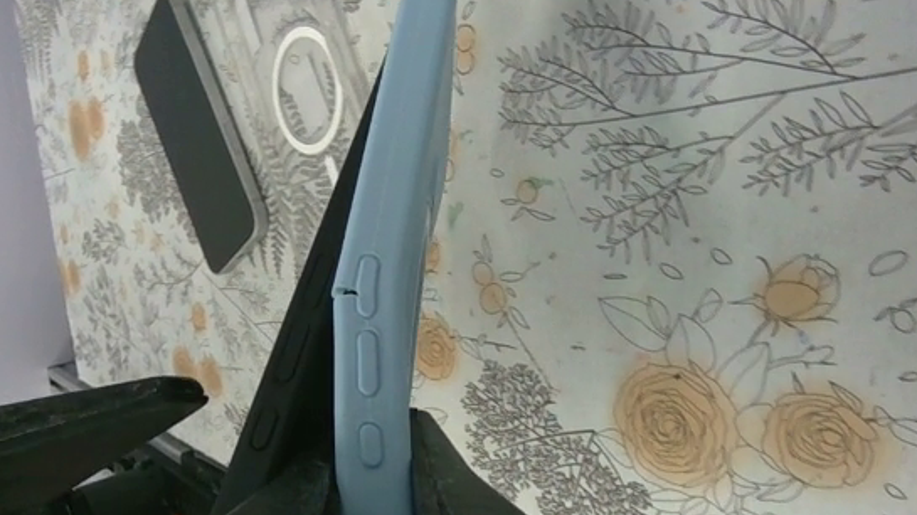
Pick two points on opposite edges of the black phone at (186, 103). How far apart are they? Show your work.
True size ≈ 14.5 cm
Opposite edges: (152, 14), (243, 251)
Size in the image = sqrt((243 - 152)^2 + (251 - 14)^2) = 254 px
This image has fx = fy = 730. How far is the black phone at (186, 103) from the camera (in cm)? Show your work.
Distance from the camera = focal length * true size / size in the image = 730 * 14.5 / 254 = 41.7 cm
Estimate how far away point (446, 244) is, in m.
0.279
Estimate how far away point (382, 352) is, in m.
0.120
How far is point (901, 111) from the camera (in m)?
0.160
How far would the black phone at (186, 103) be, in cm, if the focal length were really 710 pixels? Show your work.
Distance from the camera = focal length * true size / size in the image = 710 * 14.5 / 254 = 40.5 cm
